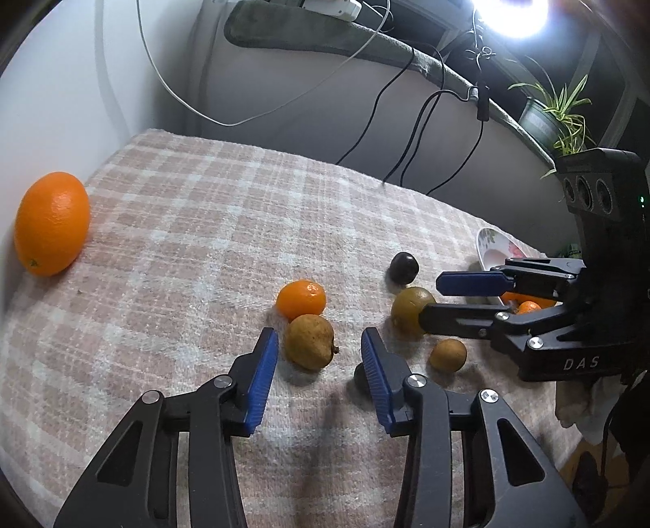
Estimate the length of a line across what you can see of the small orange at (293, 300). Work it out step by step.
Physical size: about 3.0 cm
Edges: (274, 305), (325, 293)
Size in the image = sqrt((325 - 274)^2 + (305 - 293)^2) = 52 px
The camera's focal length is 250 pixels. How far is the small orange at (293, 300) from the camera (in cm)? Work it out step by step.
Depth = focal length * physical size / size in the image = 250 * 3.0 / 52 = 14.4 cm
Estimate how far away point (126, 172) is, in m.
0.174
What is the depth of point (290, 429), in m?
0.105
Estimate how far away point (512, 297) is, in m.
0.232
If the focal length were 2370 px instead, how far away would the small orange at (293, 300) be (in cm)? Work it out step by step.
Depth = focal length * physical size / size in the image = 2370 * 3.0 / 52 = 136.7 cm
